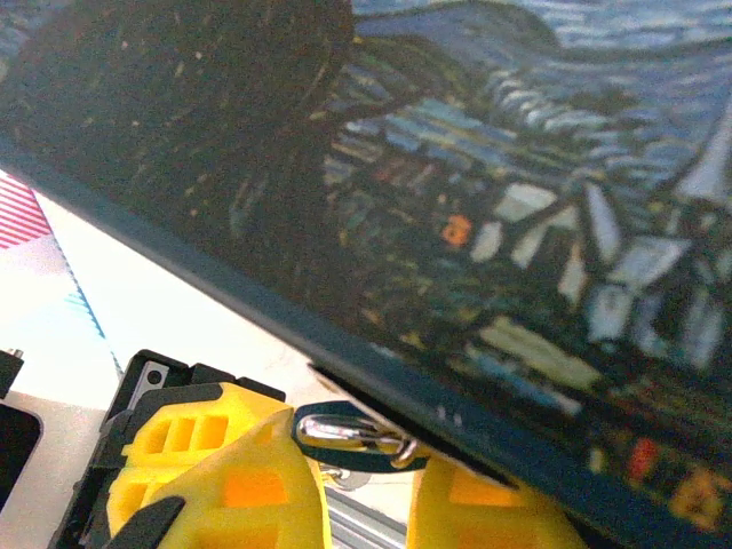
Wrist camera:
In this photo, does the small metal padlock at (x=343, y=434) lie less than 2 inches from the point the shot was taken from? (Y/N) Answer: N
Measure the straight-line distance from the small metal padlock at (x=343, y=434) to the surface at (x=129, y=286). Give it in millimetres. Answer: 474 millimetres
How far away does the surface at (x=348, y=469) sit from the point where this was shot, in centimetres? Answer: 7.0 centimetres
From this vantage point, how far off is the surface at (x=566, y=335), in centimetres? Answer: 5.5 centimetres
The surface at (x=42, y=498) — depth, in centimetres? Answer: 13.8 centimetres
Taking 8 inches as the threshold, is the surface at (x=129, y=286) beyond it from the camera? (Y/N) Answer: Y
